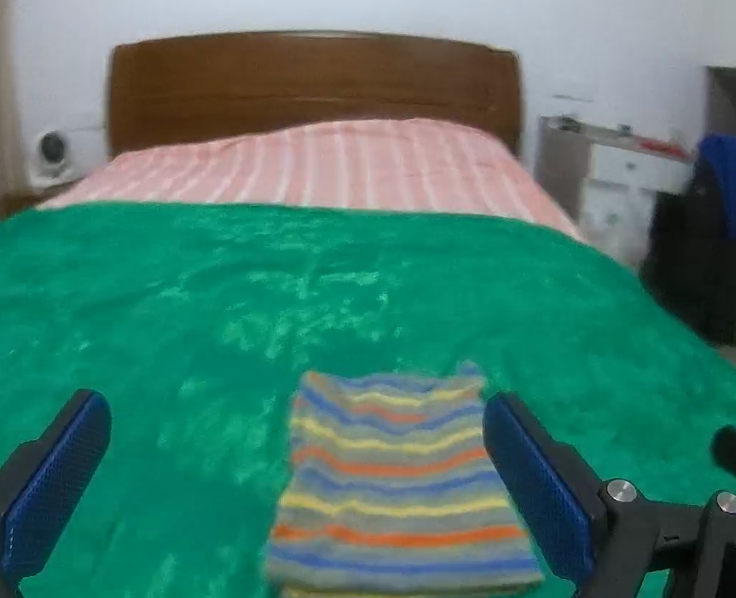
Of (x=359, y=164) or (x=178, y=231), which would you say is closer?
(x=178, y=231)

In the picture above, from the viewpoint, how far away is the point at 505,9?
1794 mm

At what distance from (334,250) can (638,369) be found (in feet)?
2.00

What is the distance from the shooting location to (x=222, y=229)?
38.38 inches

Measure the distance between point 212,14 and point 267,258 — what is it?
5.317ft

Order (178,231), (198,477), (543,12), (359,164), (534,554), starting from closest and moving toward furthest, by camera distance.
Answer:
1. (534,554)
2. (198,477)
3. (178,231)
4. (359,164)
5. (543,12)

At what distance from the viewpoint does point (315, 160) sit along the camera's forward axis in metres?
1.56

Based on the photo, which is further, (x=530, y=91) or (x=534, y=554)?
(x=530, y=91)

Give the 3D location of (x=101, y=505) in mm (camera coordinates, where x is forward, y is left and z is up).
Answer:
(291, 209, -177)

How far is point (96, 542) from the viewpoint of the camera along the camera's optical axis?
0.26 m

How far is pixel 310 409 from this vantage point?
42.9 cm

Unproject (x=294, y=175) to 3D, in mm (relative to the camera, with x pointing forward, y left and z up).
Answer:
(1508, 253, 434)

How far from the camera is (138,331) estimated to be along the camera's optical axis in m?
0.54

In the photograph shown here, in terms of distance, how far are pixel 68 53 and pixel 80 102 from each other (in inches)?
12.08

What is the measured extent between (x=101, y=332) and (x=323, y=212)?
0.71 meters

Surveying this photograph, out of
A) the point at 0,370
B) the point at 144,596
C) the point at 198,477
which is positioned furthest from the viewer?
the point at 0,370

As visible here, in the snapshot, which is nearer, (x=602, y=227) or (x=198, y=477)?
(x=198, y=477)

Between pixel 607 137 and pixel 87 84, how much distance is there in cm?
260.1

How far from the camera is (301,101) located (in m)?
1.80

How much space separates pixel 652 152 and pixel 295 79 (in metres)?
1.67

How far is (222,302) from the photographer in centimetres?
64.5

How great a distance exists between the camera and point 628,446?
0.41 m

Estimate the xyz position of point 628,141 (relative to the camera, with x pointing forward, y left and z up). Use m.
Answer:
(1.797, -1.296, 0.714)
